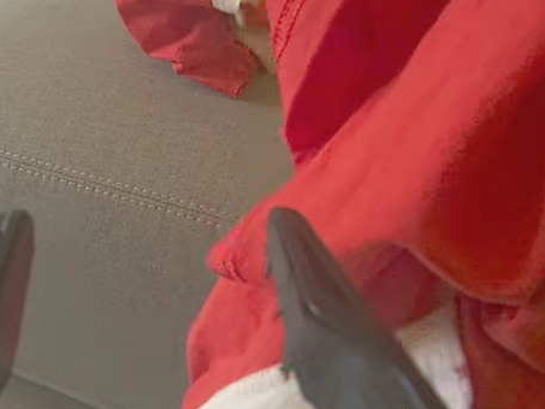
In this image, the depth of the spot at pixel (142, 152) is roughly 39.8 cm.
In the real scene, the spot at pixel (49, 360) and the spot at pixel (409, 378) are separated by 46.8 cm, point to point.
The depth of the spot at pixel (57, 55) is 44.9 cm.
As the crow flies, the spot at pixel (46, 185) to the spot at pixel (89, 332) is 12.3 cm.
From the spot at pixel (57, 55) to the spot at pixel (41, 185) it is 12.2 cm.
